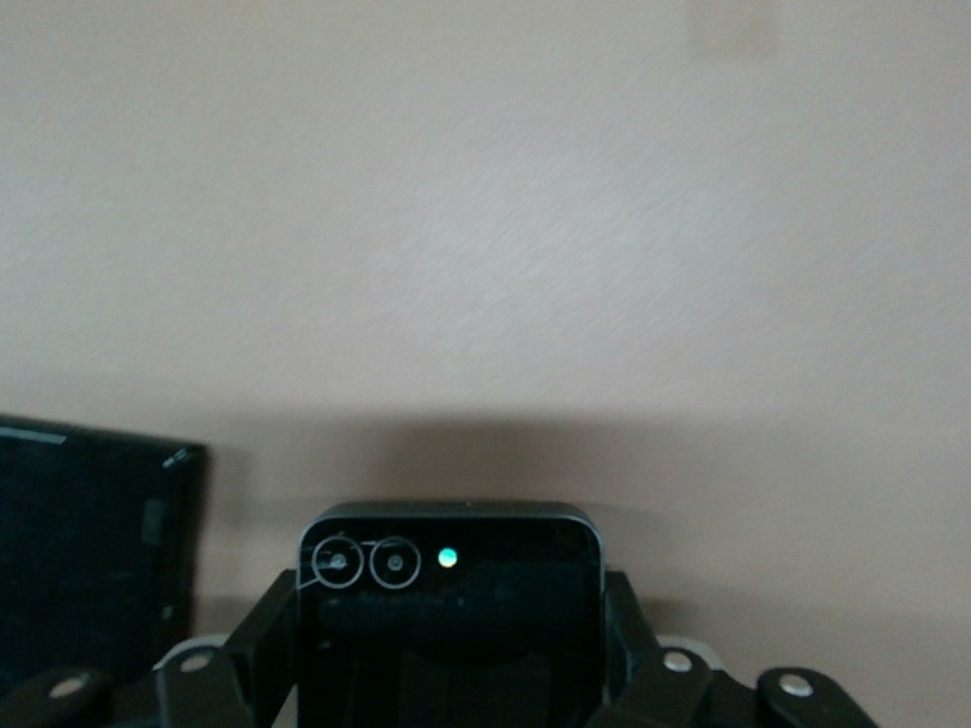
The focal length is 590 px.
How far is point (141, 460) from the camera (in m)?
0.146
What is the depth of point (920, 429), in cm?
15.0
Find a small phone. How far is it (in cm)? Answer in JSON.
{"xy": [452, 615], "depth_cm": 13.2}
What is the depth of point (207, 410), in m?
0.157
